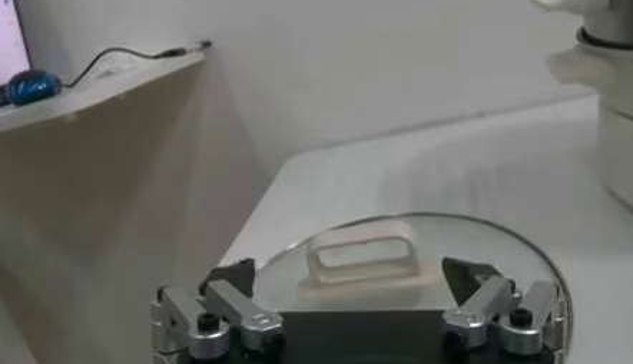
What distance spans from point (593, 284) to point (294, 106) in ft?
1.800

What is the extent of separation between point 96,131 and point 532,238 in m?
0.747

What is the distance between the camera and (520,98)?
2.384 feet

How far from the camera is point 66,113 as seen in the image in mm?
479

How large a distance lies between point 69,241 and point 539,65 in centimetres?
92.5

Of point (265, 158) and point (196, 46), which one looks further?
point (265, 158)

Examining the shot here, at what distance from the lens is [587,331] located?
0.979 feet

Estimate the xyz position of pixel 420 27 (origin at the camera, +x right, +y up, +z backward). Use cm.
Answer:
(15.8, 23.5, -70.9)

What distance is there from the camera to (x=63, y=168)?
2.934ft

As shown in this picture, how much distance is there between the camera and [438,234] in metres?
0.452

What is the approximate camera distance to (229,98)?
2.620 ft

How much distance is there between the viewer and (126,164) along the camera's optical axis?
87.4cm

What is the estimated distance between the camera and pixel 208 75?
2.583 ft

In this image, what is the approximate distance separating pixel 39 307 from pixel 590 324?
43.37 inches

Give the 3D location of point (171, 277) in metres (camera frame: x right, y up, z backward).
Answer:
(-0.292, -0.190, -0.961)

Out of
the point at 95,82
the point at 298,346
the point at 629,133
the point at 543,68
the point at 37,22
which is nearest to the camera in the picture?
the point at 298,346

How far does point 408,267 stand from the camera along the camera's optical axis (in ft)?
1.185

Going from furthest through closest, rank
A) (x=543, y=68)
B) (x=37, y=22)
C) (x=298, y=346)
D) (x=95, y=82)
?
(x=37, y=22), (x=543, y=68), (x=95, y=82), (x=298, y=346)

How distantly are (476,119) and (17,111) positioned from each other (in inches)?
24.37

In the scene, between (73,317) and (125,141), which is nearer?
(125,141)

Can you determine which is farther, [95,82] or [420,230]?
[95,82]

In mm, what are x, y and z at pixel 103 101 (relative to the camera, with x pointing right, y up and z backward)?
(-231, 88, -510)

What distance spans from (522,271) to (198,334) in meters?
0.295
